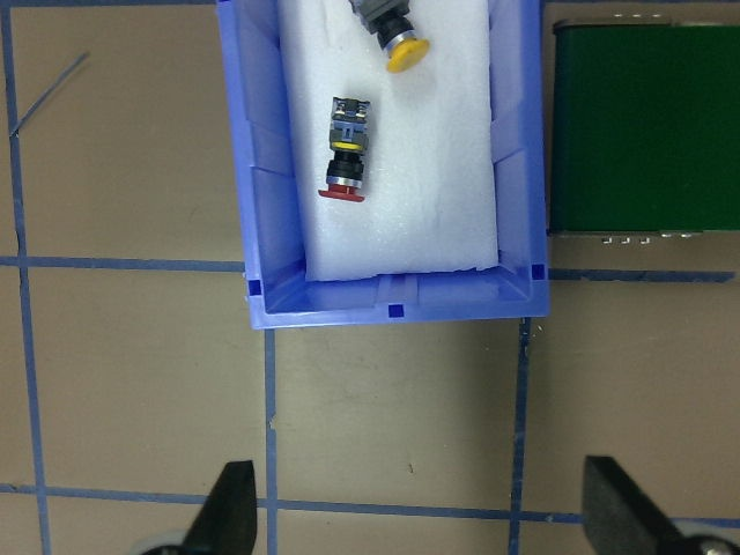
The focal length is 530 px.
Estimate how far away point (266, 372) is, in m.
0.503
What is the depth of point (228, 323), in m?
0.497
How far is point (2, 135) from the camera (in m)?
0.481
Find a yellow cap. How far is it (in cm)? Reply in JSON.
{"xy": [409, 52], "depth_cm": 41.7}
